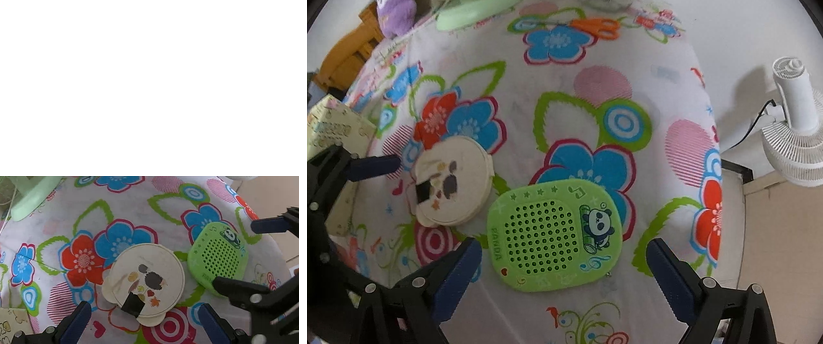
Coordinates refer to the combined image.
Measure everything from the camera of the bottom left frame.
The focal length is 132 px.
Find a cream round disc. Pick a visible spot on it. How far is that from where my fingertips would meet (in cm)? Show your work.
Where the fingertips would meet: at (143, 299), depth ≈ 13.1 cm
Cream round disc: at (147, 280), depth ≈ 12.3 cm
Ahead = object depth − fingertip depth = 12.3 − 13.1 = -0.8 cm
Right of the fingertips ≈ 0.3 cm
Down from the fingertips ≈ -2.0 cm
Total distance = √(ahead² + right² + down²) = √((-0.8)² + 0.3² + (-2.0)²) = 2.2 cm
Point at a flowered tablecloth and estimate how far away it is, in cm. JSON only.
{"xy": [121, 212], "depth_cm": 15.8}
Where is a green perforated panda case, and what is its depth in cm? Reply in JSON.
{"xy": [217, 261], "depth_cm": 12.7}
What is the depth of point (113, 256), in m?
0.141
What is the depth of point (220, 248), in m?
0.131
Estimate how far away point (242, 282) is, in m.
0.072
